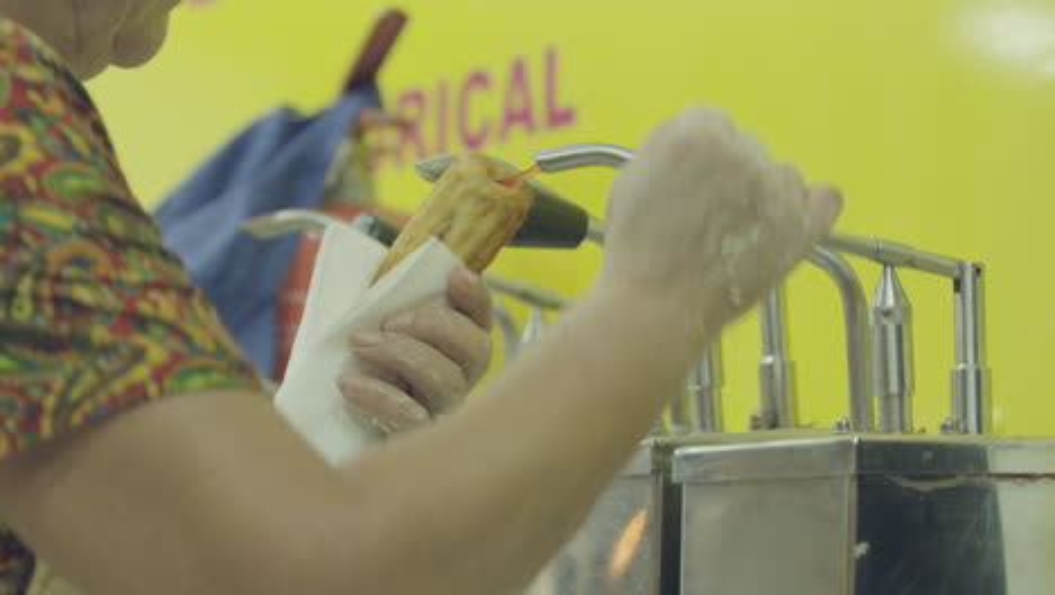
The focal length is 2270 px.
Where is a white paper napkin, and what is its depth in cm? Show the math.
Position in the image: (346, 318)
Edges: (305, 438), (384, 246)
Span in pixels = sqrt((384 - 305)^2 + (438 - 246)^2) = 208 px
Physical span: about 12.3 cm
Depth = focal length * physical span / span in pixels = 2270 * 12.3 / 208 = 134.2 cm
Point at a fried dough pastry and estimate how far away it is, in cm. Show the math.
Position in the image: (467, 212)
Edges: (375, 278), (521, 183)
Span in pixels = sqrt((521 - 375)^2 + (278 - 183)^2) = 174 px
Physical span: about 10.5 cm
Depth = focal length * physical span / span in pixels = 2270 * 10.5 / 174 = 137.0 cm
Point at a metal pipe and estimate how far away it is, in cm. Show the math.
Position in the image: (853, 334)
Edges: (832, 251), (871, 429)
Span in pixels = sqrt((871 - 832)^2 + (429 - 251)^2) = 182 px
Physical span: about 13.3 cm
Depth = focal length * physical span / span in pixels = 2270 * 13.3 / 182 = 165.9 cm
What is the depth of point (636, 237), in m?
1.11
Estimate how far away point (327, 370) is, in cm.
134.5
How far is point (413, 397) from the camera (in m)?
1.33
